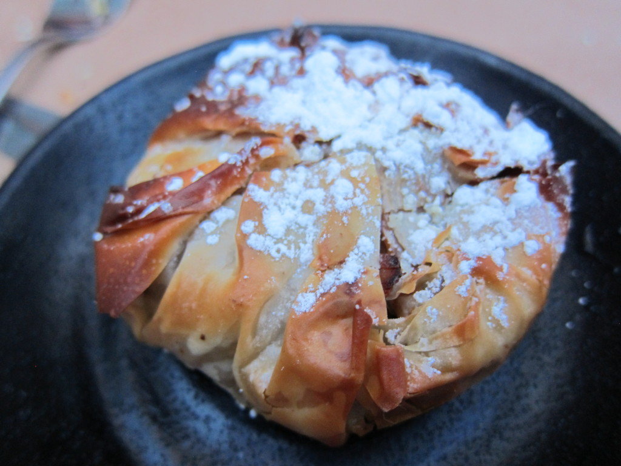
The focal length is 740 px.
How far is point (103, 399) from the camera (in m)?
0.18
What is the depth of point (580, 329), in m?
0.18
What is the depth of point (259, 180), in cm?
15.8
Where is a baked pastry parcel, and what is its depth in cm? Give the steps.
Location: (333, 233)
Edge pixels: (94, 237), (564, 233)
Size in the image = sqrt((564 - 94)^2 + (237 - 233)^2) = 470 px
True size: about 10.0 cm
Depth = focal length * true size / size in the image = 740 * 10.0 / 470 = 15.7 cm
